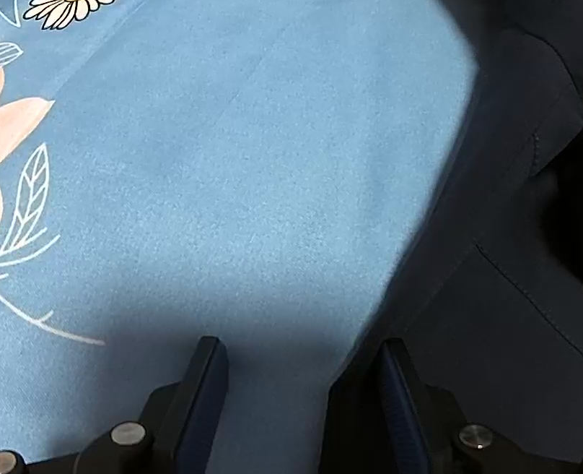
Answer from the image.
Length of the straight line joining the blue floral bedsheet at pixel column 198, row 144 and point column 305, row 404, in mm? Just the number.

84

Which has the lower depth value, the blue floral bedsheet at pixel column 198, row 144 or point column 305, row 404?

point column 305, row 404

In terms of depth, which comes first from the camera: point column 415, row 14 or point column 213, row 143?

point column 213, row 143

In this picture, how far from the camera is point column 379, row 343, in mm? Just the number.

108

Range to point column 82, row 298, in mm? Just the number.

109

